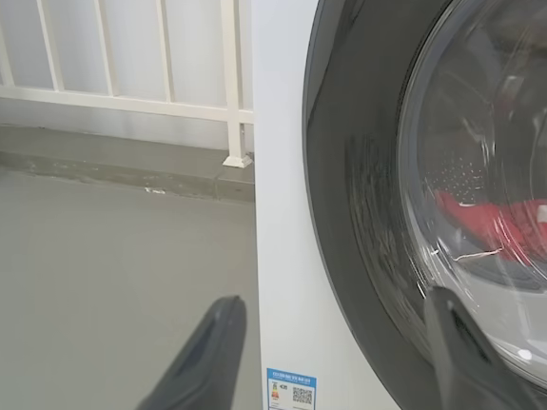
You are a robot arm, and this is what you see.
<question>Tell me the distance from the viewpoint to point (130, 198). Tell me briefly.</question>
<answer>Close to 119.3 cm.</answer>
<question>In terms of depth, which comes first from the camera: point (265, 112) or point (201, 292)? Tell me briefly.</question>
<answer>The closer one is point (265, 112).</answer>
<question>how far past point (337, 252) is point (30, 126), depth-wise
Tell me briefly.</question>
<answer>96.6 cm behind.</answer>
<question>From where this photo was taken, how far away is point (396, 52)? Tell me briefly.</question>
<answer>Close to 36.3 cm.</answer>
